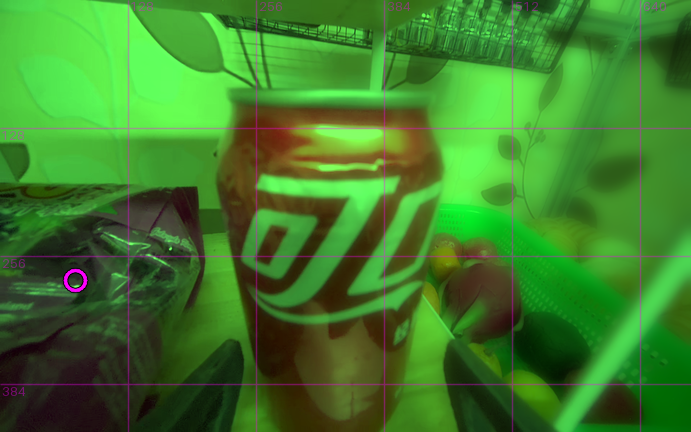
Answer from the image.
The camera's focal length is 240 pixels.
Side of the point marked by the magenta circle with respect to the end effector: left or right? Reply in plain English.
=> Should be left.
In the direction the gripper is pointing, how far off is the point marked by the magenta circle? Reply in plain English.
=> The point marked by the magenta circle is 15 mm ahead.
